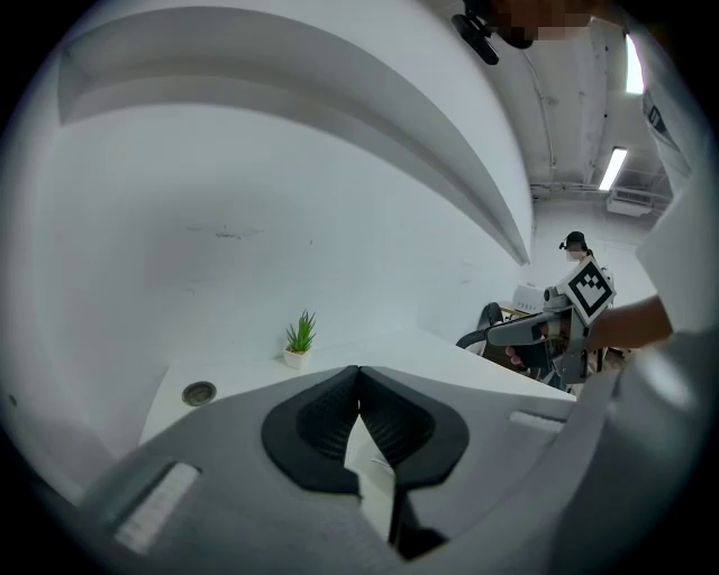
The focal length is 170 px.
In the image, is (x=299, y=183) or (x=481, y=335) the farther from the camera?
(x=481, y=335)

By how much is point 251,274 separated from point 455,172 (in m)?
0.918

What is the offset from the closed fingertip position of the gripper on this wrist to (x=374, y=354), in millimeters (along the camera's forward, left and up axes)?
(349, -36, -143)

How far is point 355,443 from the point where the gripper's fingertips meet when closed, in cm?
20.7

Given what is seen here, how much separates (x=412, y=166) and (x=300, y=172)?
0.410 m

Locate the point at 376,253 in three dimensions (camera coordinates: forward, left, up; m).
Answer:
(0.497, -0.053, 0.095)

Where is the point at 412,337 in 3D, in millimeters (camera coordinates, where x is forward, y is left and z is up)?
(587, -196, -191)

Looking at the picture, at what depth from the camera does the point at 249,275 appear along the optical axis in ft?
1.048

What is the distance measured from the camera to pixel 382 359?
1.430ft

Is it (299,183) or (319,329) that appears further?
(319,329)

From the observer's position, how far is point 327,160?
35.9 cm

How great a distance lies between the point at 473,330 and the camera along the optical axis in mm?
1241

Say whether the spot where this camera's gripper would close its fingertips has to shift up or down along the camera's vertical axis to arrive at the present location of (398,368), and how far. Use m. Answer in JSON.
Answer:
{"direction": "down", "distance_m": 0.160}

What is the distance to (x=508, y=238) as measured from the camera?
1.553m

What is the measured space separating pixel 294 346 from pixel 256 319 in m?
0.105

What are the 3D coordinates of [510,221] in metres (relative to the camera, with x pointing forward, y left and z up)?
(1.075, -1.246, 0.522)

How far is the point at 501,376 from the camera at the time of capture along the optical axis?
36.3 cm

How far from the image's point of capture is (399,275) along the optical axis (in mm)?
569

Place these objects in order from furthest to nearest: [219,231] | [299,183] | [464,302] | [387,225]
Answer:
[464,302] > [387,225] > [299,183] > [219,231]

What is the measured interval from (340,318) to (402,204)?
41.1 centimetres

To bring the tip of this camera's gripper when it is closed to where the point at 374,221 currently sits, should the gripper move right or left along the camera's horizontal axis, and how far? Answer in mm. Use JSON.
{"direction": "right", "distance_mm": 37}

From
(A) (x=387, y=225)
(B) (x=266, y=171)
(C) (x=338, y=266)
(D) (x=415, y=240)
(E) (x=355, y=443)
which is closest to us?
(E) (x=355, y=443)

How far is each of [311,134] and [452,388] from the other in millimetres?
508

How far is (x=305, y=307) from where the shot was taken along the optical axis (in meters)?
0.403

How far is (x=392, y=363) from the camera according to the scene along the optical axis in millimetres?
424

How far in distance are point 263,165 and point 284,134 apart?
0.095 m
